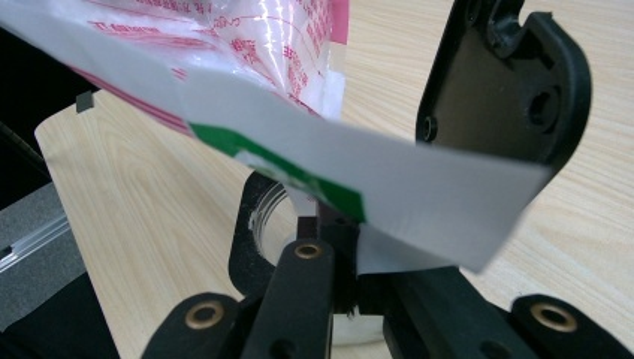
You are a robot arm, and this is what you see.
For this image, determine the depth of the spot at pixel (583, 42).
31.5cm
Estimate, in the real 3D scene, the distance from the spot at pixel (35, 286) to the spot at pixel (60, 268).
8.0cm
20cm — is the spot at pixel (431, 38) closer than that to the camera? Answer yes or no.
no
